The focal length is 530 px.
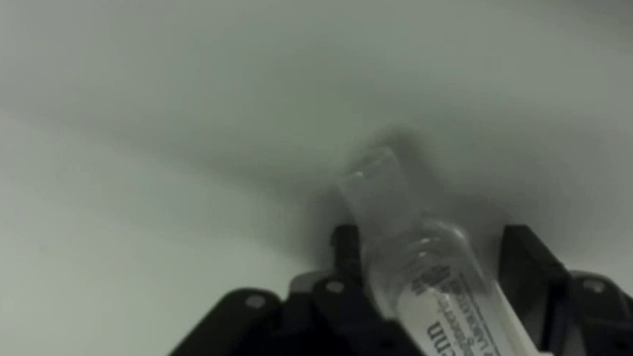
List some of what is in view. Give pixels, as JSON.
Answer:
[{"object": "small clear bottle", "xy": [437, 284]}]

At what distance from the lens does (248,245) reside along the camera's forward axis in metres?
0.174

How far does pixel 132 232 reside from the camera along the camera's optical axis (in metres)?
0.176

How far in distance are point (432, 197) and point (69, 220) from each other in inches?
4.66

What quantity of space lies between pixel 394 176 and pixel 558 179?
5.2 centimetres

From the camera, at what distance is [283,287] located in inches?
6.89

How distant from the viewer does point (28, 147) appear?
17.4 centimetres

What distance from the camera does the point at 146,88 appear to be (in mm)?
170

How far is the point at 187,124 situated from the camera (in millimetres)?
171

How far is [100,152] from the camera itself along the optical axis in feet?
0.568

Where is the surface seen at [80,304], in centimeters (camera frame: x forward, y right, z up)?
(17.9, -7.9, -4.2)

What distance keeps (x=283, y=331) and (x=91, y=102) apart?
4.04 inches

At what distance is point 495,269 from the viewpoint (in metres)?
0.171

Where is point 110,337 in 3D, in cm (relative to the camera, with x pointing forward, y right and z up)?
(18.0, -6.9, -5.4)

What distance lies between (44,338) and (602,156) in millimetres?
192
